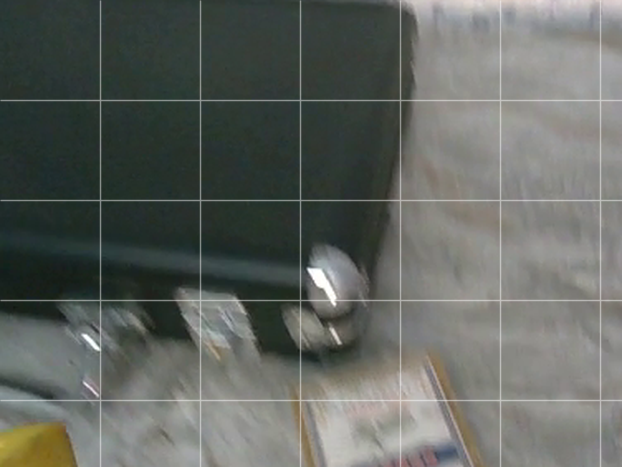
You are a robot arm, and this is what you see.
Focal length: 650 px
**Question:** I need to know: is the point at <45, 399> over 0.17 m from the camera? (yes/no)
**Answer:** yes

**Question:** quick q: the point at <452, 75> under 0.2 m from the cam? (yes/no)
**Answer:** no

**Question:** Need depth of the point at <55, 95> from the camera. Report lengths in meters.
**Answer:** It's roughly 0.313 m from the lens.

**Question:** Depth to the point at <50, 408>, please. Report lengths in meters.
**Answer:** I'd say 0.269 m.

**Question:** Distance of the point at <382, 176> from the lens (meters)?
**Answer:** I'd estimate 0.282 m.

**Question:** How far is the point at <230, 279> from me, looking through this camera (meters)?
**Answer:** Looks like 0.236 m.

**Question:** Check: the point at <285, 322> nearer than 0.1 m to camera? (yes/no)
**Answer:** no

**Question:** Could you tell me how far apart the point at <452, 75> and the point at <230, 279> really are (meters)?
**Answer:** It's about 0.239 m.

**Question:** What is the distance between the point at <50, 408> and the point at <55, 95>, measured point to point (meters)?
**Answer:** 0.143 m or so.

